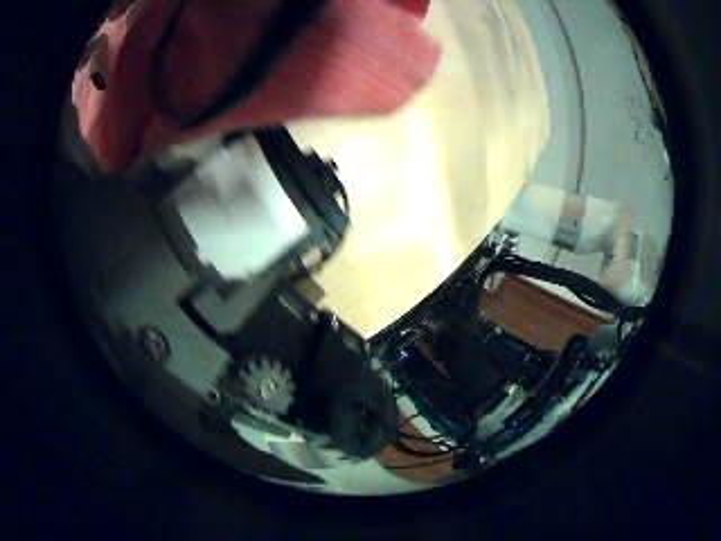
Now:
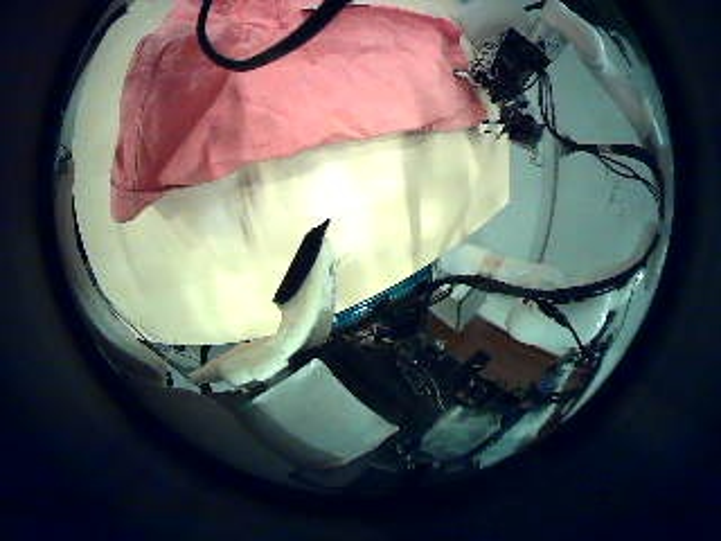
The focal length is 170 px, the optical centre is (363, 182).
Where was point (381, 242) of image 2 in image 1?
[440, 189]
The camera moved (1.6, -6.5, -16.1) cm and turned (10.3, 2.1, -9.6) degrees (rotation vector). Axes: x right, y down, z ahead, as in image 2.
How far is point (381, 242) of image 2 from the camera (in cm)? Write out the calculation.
Match in image 1: (440, 189)
Lens distortion: small
Without the rotation = (440, 189) rotated by (-10.3, -2.1, 9.6) degrees = (430, 232)
Shift in x = 430 - 381 = 49 px
Pixels from centre = 430 - 363 = 67 px
Depth = (focal length * move right - pixels from centre * move ahead) / shift = (170 * 1.6 - 67 * (-16.1)) / 49 = (272 - (-1078.7)) / 49 = 1350.7 / 49 = 27.6 cm
